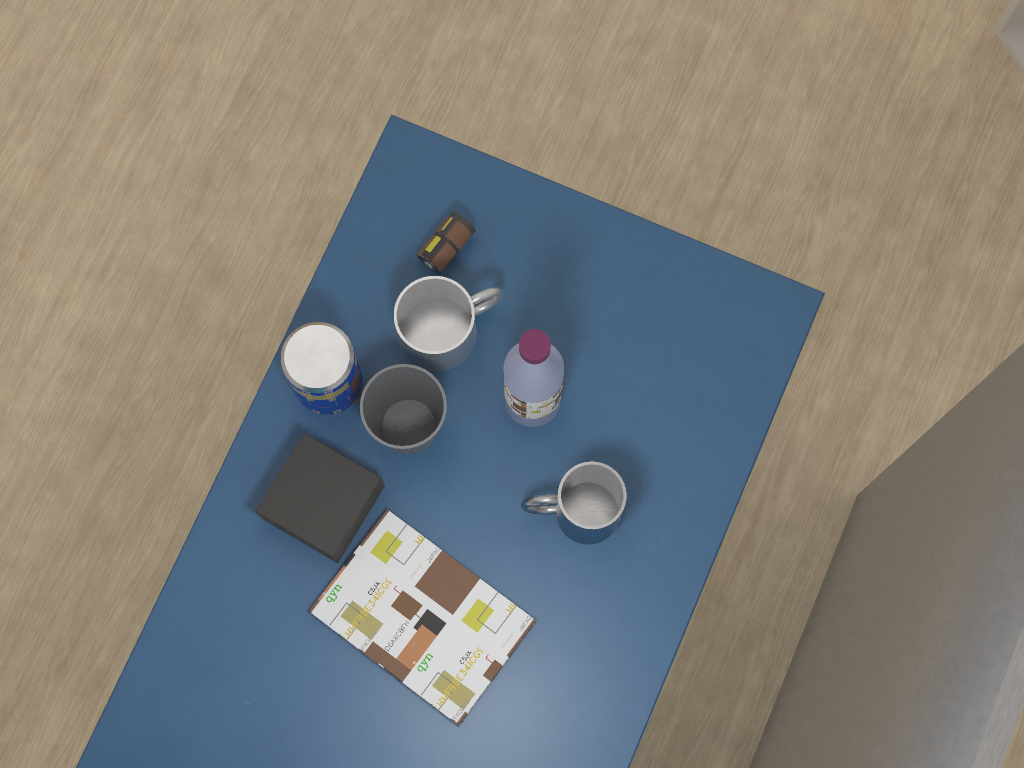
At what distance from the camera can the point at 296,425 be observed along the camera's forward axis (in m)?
1.878

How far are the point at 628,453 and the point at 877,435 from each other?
98.6 cm

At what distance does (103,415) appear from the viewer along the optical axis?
108.68 inches

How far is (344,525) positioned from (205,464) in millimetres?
989

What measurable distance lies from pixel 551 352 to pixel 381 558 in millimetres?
292

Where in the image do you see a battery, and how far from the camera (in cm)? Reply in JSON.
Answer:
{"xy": [446, 243], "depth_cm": 189.0}

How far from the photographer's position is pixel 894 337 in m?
2.786

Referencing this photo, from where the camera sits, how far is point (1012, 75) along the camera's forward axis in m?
2.888

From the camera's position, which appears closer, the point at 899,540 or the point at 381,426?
the point at 381,426

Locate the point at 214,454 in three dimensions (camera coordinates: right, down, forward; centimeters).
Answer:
(-46.2, 10.9, 274.5)

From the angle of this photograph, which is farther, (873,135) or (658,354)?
(873,135)

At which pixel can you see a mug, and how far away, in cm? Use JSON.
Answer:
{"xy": [439, 321], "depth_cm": 190.0}

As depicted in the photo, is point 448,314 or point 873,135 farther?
point 873,135

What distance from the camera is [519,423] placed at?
1876mm

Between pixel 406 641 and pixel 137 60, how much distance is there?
4.730 feet

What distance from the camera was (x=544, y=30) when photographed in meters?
2.909

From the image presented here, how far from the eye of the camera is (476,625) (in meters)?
1.809

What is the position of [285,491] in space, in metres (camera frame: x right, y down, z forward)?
(-0.232, 0.110, 1.809)

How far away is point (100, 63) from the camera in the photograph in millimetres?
2897
